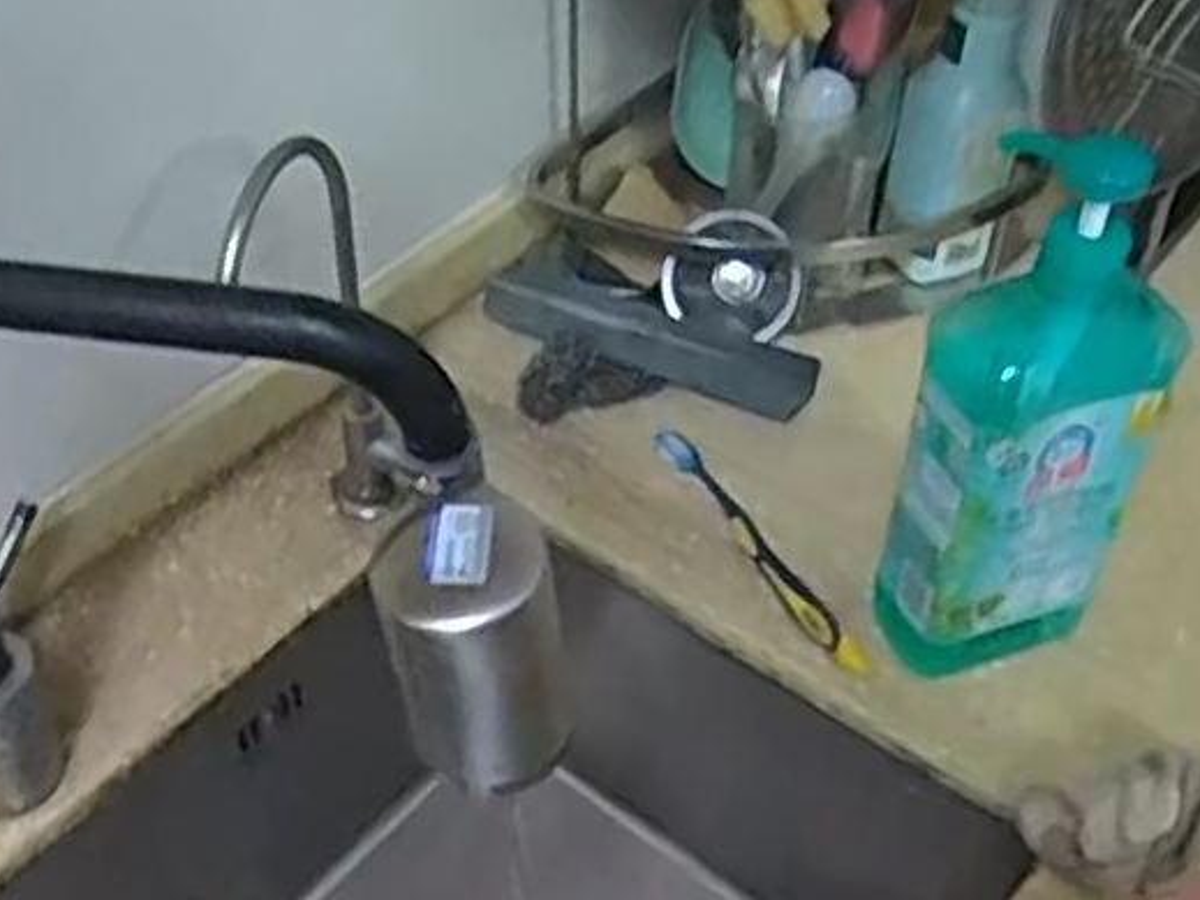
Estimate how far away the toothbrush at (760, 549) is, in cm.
79.8
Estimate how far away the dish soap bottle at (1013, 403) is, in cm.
66.5
